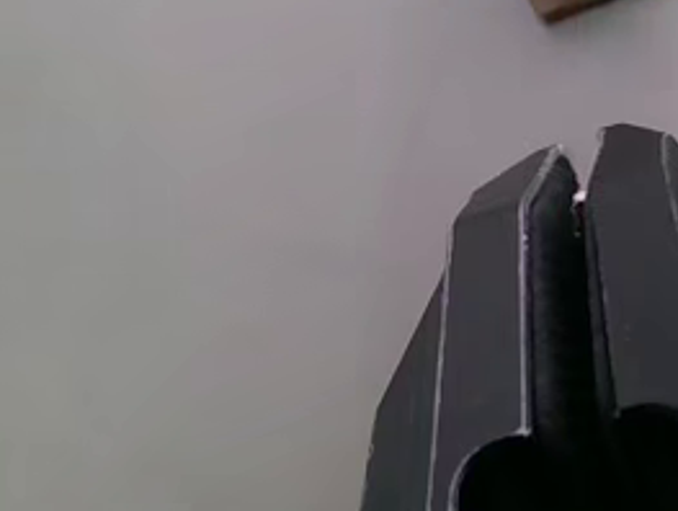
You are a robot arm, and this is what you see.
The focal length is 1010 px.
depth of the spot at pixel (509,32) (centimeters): 15.2
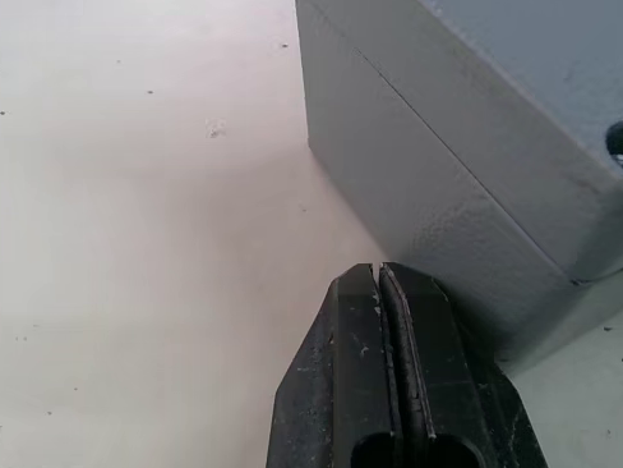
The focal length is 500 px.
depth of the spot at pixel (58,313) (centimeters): 9.8
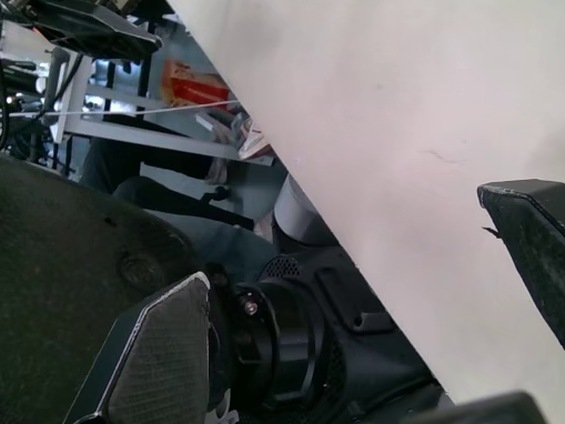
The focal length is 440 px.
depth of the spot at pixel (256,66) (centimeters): 25.8
